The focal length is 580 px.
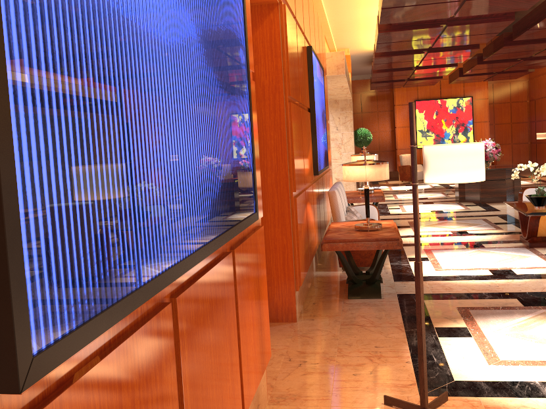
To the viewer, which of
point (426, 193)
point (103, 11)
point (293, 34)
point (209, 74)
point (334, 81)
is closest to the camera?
point (103, 11)

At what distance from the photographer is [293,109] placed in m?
4.93

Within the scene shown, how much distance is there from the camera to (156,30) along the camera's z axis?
1.51 m

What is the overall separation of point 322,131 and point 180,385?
6190mm

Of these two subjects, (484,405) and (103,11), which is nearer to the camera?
(103,11)

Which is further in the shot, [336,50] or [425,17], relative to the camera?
[336,50]

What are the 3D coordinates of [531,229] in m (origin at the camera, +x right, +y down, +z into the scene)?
(3.32, 0.31, 7.56)

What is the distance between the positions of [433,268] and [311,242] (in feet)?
5.23

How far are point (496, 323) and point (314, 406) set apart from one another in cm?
198

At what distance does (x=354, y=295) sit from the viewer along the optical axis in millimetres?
5565

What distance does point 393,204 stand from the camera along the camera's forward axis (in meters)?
13.6

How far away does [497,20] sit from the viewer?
9441 millimetres

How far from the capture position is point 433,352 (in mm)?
4060

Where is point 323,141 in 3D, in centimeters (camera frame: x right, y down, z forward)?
(67, -83, 774)

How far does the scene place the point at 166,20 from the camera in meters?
1.60

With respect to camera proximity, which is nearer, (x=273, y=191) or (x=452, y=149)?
(x=452, y=149)

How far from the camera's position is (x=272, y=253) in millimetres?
4893

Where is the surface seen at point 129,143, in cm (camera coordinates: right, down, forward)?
(-32, -14, 131)

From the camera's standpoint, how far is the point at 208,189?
1959 millimetres

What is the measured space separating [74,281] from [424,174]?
2290 mm

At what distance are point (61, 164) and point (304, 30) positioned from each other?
5.71 metres

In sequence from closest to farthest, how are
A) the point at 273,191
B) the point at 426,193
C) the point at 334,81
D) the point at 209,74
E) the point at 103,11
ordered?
the point at 103,11 < the point at 209,74 < the point at 273,191 < the point at 334,81 < the point at 426,193

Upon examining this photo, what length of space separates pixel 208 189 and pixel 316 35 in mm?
6676
